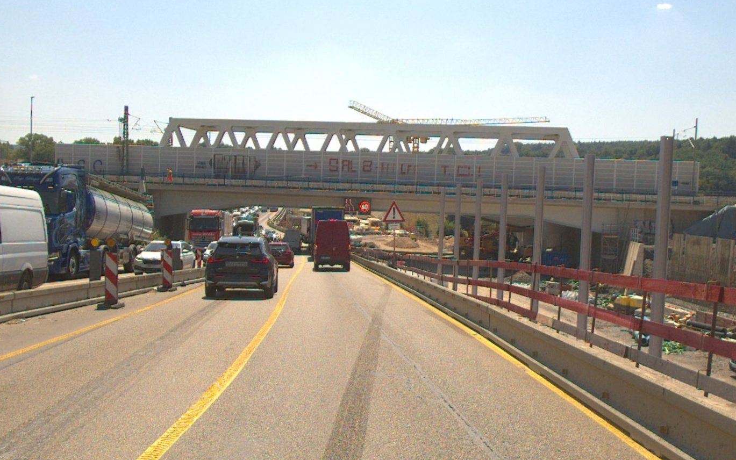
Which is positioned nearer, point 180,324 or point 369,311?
point 180,324

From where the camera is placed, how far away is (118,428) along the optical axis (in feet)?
23.3

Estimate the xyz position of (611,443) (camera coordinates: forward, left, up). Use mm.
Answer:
(6717, -1894, -1588)

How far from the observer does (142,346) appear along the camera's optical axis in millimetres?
12527

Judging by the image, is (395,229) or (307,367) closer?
(307,367)

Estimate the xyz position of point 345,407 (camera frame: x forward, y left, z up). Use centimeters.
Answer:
(805, 21, -157)

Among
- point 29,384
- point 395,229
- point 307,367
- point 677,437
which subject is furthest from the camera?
point 395,229

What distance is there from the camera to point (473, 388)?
30.5 feet

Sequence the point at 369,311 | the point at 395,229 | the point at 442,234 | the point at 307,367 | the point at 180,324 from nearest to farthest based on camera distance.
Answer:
the point at 307,367 → the point at 180,324 → the point at 369,311 → the point at 395,229 → the point at 442,234

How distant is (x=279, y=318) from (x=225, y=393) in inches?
341

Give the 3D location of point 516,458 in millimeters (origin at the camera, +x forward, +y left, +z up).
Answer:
(6104, -1051, -1542)

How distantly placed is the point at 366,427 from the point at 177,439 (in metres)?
1.54

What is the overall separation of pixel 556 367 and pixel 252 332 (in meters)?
6.28

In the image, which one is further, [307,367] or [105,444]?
[307,367]

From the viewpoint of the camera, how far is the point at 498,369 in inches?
417

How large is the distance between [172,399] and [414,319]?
9.60 meters

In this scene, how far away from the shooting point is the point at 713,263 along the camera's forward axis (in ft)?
213

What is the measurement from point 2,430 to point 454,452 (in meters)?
3.63

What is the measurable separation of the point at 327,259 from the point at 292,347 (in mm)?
33343

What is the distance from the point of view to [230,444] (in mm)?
6446

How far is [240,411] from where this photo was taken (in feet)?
25.7

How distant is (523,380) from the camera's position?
983 centimetres

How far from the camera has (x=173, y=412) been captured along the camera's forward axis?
772cm
